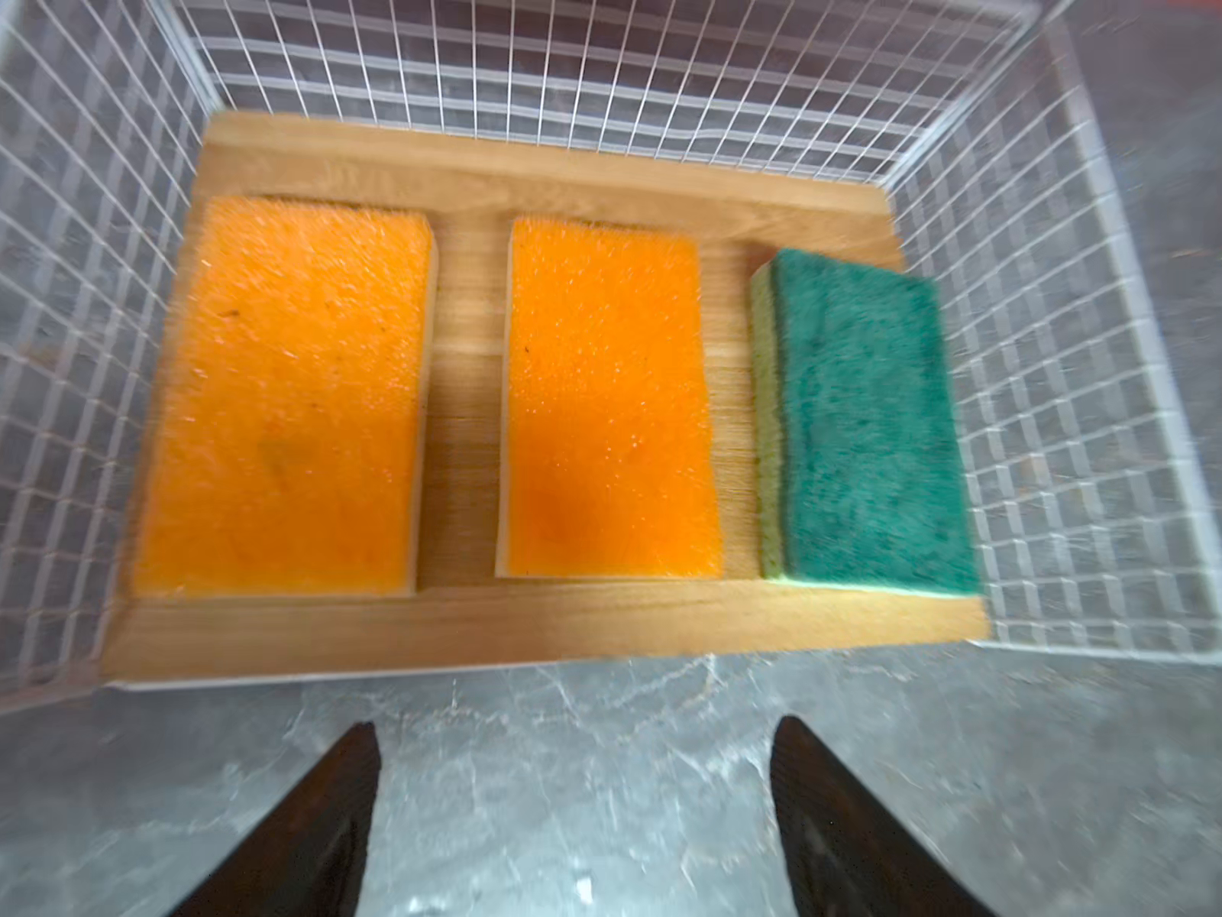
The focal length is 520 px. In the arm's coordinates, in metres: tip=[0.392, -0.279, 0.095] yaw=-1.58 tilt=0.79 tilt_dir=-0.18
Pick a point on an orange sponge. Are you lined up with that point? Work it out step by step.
Orange sponge: at (291, 406)
Spot straight below the gripper: (526, 698)
Offset right in the image: about -0.074 m
Offset up in the image: about 0.079 m
Image right, in the arm's axes = (cos(yaw), sin(yaw)) = (cos(-1.58), sin(-1.58)) = (-0.009, -1.000)
Image up, in the arm's axes = (-sin(yaw), cos(yaw)) = (1.000, -0.009)
Move = offset right * image right + offset up * image up = -0.074 * (-0.009, -1.000) + 0.079 * (1.000, -0.009) = (0.080, 0.073) m
Target = tip + move = (0.392, -0.279) + (0.080, 0.073) = (0.472, -0.206) m
Length of the move = sqrt(0.080^2 + 0.073^2) = 0.108 m
Lined up (within 0.02 m)? 0.108 >= 0.02, so no
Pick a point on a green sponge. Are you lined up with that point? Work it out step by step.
Green sponge: at (871, 429)
Spot straight below the gripper: (526, 698)
Offset right in the image: about 0.117 m
Offset up in the image: about 0.083 m
Image right, in the arm's axes = (cos(yaw), sin(yaw)) = (cos(-1.58), sin(-1.58)) = (-0.009, -1.000)
Image up, in the arm's axes = (-sin(yaw), cos(yaw)) = (1.000, -0.009)
Move = offset right * image right + offset up * image up = 0.117 * (-0.009, -1.000) + 0.083 * (1.000, -0.009) = (0.082, -0.118) m
Target = tip + move = (0.392, -0.279) + (0.082, -0.118) = (0.474, -0.397) m
Length of the move = sqrt(0.082^2 + (-0.118)^2) = 0.144 m
Lined up (within 0.02 m)? 0.144 >= 0.02, so no
